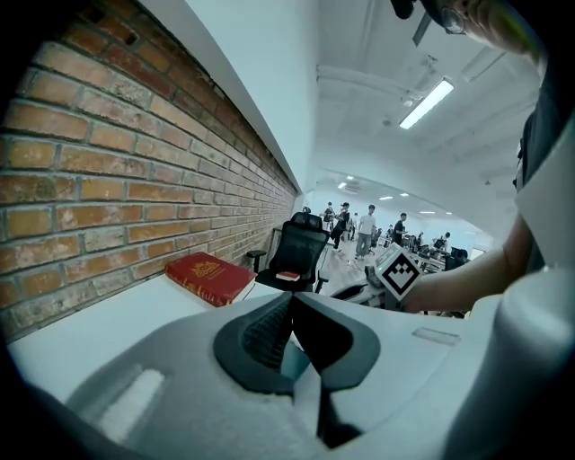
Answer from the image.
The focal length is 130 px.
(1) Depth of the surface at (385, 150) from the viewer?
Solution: 93.6 inches
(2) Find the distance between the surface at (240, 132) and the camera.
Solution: 23.0 inches
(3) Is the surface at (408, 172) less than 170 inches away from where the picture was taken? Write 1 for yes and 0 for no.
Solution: 1
